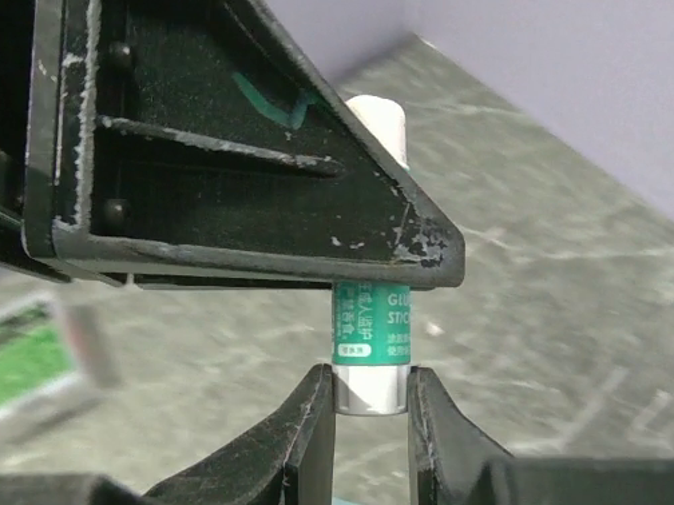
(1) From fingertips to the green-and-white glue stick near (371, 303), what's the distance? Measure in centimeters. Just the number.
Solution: 2.5
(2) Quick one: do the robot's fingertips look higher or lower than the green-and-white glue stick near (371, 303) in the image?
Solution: lower
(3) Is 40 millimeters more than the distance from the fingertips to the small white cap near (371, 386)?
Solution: yes
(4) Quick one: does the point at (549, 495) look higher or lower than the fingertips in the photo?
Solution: lower
